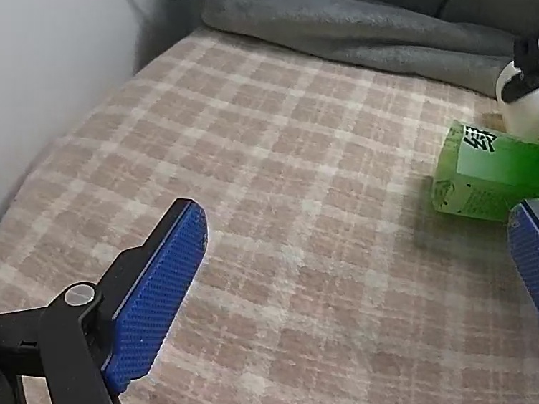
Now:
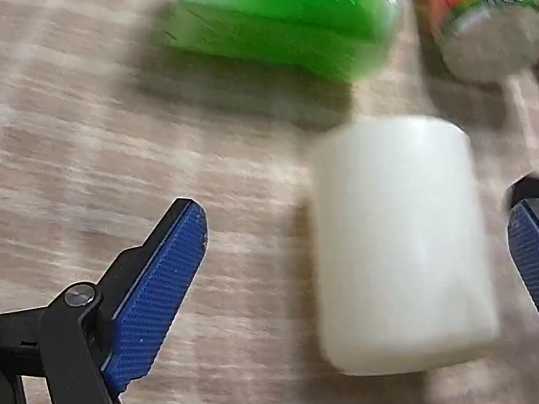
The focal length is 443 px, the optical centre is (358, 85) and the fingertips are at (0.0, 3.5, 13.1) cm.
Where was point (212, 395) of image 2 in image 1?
out of view
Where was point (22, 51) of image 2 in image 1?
[306, 206]
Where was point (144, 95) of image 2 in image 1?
[421, 250]
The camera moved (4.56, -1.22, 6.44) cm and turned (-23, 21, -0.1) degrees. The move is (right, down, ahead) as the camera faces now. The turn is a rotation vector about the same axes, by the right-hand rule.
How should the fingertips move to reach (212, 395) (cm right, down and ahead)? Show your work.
In image 1: out of view, so can't triangulate
Estimated depth ~ 13.6 cm
Right of the camera ~ -5.8 cm
Down from the camera ~ 12.3 cm
Offset = (right, down, depth) - fingertips = (-5.8, 12.3, 13.6) - (0.0, 3.5, 13.1) = (-5.8, 8.8, 0.5) cm
Would the fingertips close on that exact spot? no
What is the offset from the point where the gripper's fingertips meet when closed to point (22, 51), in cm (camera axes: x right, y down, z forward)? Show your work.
In image 1: (306, 206)
Lens distortion: too large to triangulate
Estimated depth ~ 17.7 cm
Right of the camera ~ -17.1 cm
Down from the camera ~ -1.7 cm
Offset = (right, down, depth) - fingertips = (-17.1, -1.7, 17.7) - (0.0, 3.5, 13.1) = (-17.1, -5.2, 4.6) cm
Would the fingertips close on that exact spot? no
